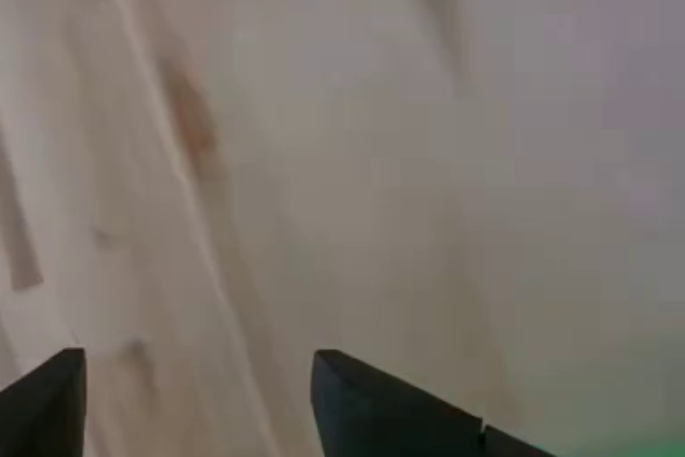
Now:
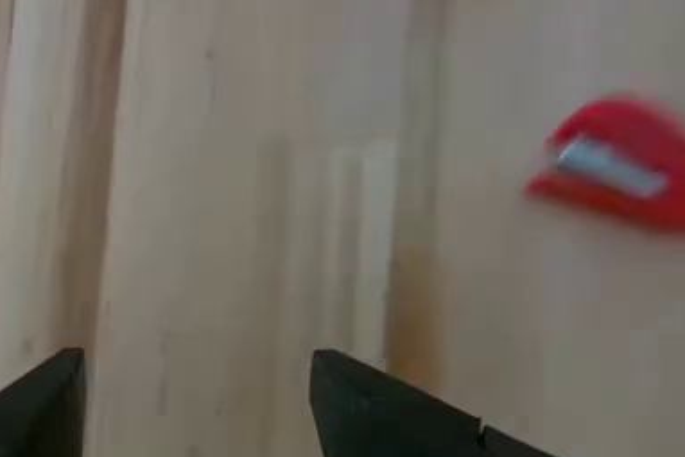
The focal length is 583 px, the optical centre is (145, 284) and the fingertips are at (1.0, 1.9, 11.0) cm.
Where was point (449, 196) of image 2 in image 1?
[172, 2]
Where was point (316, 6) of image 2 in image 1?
out of view
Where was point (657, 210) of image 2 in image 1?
out of view
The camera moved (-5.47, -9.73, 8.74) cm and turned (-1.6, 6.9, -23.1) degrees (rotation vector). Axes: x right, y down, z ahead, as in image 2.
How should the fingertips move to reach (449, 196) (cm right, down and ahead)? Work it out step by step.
In image 1: (172, 2)
Lens distortion: small
With the camera's turn undone = (172, 2) rotated by (1.6, -6.9, 23.1) degrees = (216, 5)
Shift in x = 216 - 449 = -233 px
Pixels from centre = 216 - 145 = 71 px
Depth = (focal length * move right - pixels from centre * move ahead) / shift = (583 * (-5.47) - 71 * 8.74) / (-233) = (-3189.01 - 620.54) / (-233) = -3809.55 / (-233) = 16.4 cm
Right of the camera = (x - centre x) * depth / focal length = (449 - 145) * 16.4 / 583 = 8.6 cm
Down from the camera = (y - centre y) * depth / focal length = (196 - 284) * 16.4 / 583 = -2.5 cm
Offset = (right, down, depth) - fingertips = (8.6, -2.5, 16.4) - (1.0, 1.9, 11.0) = (7.6, -4.4, 5.4) cm
Between the fingers? no
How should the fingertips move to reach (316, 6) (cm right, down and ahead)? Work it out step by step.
In image 1: out of view, so can't triangulate
Depth ≈ 17.5 cm
Right of the camera = (x - centre x) * depth / focal length = (316 - 145) * 17.5 / 583 = 5.1 cm
Down from the camera = (y - centre y) * depth / focal length = (6 - 284) * 17.5 / 583 = -8.3 cm
Offset = (right, down, depth) - fingertips = (5.1, -8.3, 17.5) - (1.0, 1.9, 11.0) = (4.1, -10.2, 6.5) cm
Between the fingers? no
